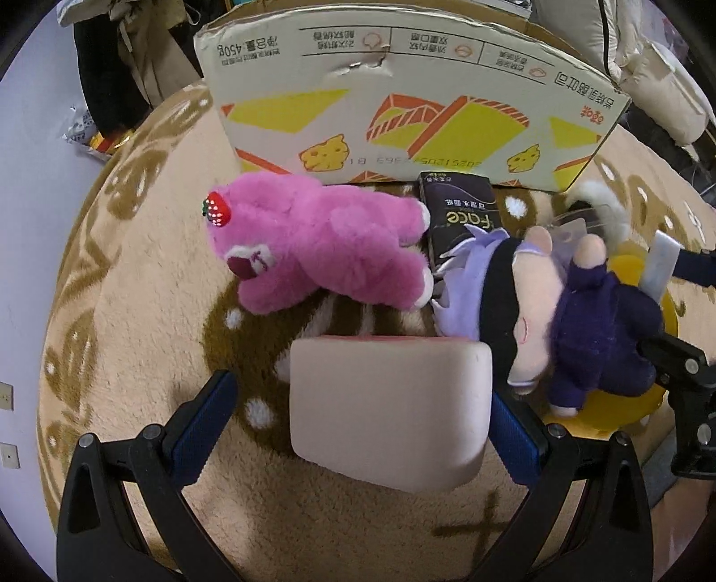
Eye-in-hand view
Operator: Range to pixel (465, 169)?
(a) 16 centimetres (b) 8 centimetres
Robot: a
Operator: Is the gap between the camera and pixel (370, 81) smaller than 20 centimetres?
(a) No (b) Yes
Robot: b
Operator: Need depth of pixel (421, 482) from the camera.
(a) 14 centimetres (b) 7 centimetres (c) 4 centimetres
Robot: b
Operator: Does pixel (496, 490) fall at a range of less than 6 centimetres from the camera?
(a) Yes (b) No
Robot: b
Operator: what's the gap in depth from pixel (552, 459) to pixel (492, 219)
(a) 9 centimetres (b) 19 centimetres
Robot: a
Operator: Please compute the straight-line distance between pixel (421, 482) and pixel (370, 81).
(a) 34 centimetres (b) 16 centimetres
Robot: b
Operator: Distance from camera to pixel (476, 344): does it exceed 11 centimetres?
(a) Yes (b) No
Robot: b
